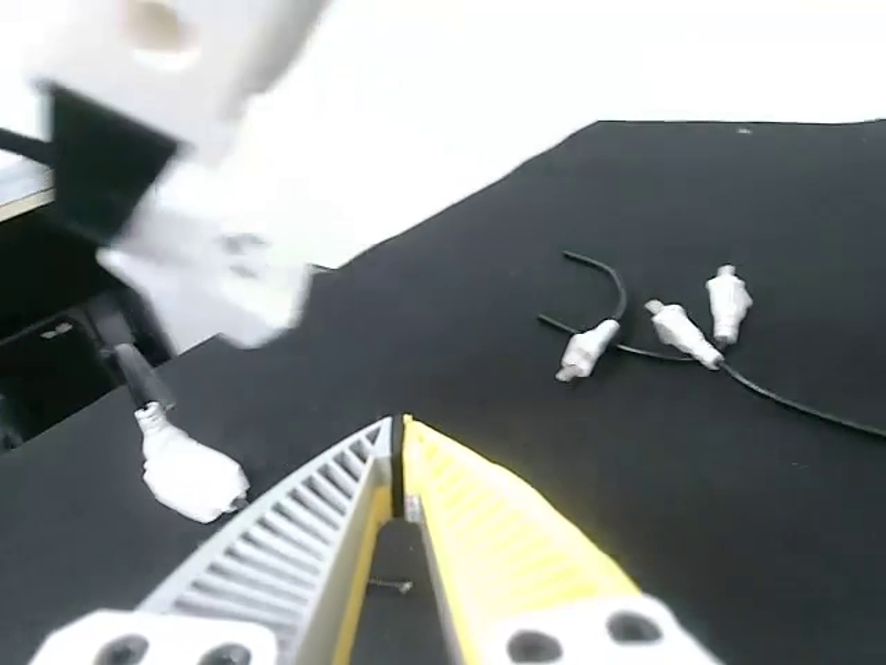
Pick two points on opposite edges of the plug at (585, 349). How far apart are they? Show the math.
Actual size ≈ 1.9 cm
Endpoints: (570, 339), (599, 358)
Apparent size = √((599 - 570)² + (358 - 339)²) = 35 px
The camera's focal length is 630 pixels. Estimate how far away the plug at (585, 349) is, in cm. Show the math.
Depth = focal length · actual size / apparent size = 630 · 1.9 / 35 = 34.2 cm
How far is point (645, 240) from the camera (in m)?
0.463
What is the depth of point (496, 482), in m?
0.105
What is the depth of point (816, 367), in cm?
31.3
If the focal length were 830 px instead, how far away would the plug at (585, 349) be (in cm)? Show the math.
Depth = focal length · actual size / apparent size = 830 · 1.9 / 35 = 45.1 cm
